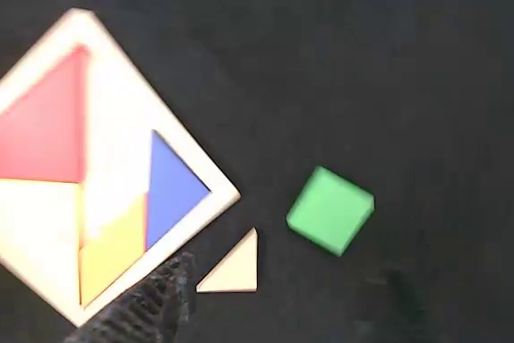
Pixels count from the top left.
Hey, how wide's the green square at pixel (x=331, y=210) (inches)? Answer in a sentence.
For the green square at pixel (x=331, y=210), the width is 1.5 inches.
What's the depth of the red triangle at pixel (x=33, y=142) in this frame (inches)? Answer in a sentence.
Relative to the camera, the red triangle at pixel (x=33, y=142) sits at a depth of 8.3 inches.
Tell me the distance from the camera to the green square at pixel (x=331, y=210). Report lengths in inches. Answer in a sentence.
From the lens, the green square at pixel (x=331, y=210) is about 9.0 inches away.
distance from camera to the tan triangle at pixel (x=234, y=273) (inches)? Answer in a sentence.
In this image, the depth of the tan triangle at pixel (x=234, y=273) is roughly 9.5 inches.
